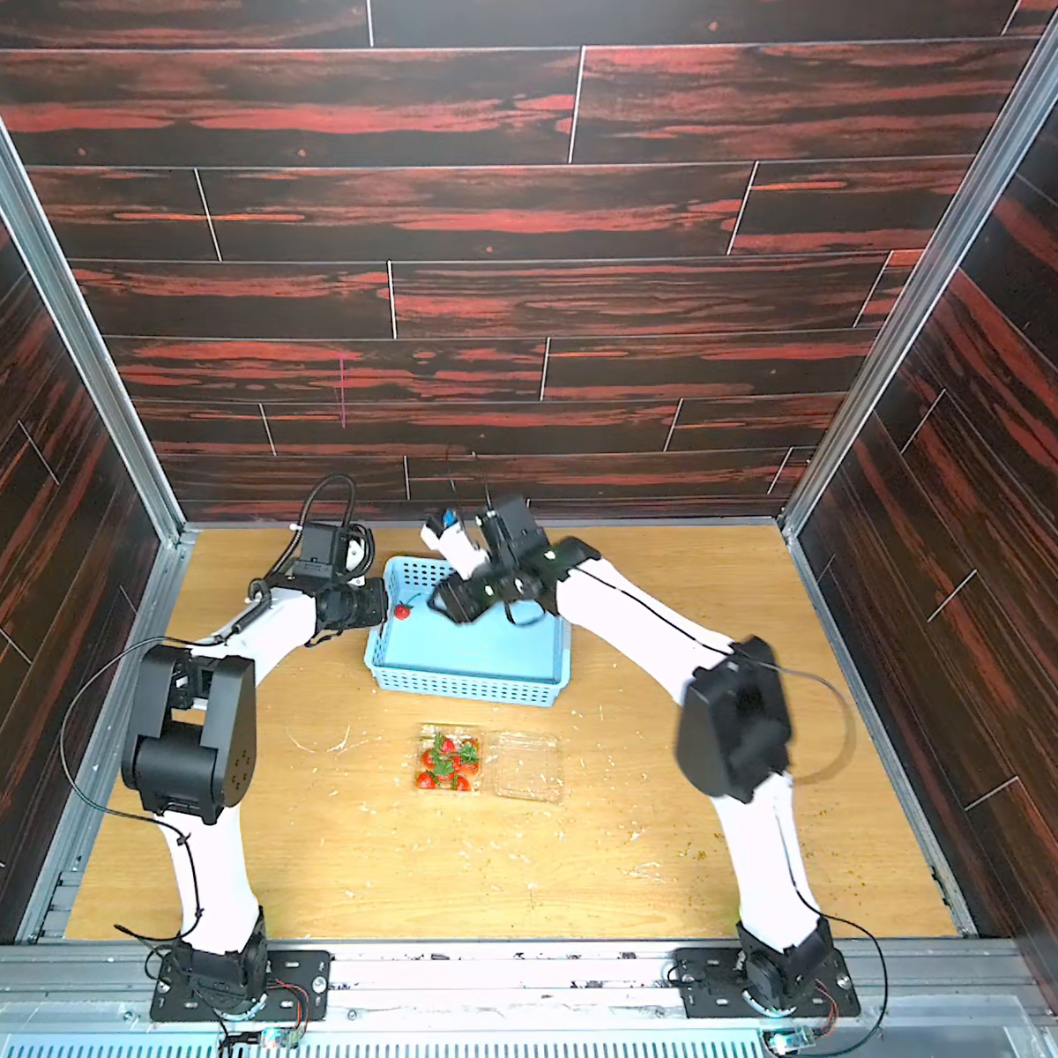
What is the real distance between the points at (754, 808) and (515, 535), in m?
0.366
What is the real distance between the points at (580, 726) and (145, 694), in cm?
63.3
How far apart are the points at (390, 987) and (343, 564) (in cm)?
51.1
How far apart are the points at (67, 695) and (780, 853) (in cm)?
91.2
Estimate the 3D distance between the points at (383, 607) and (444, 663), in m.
0.175
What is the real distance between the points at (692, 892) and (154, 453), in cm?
108.2
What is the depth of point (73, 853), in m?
0.880
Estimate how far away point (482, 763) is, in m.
0.923
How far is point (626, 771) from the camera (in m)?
0.922
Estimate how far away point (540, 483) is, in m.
1.173
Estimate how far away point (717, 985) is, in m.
0.743
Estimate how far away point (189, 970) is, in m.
0.658
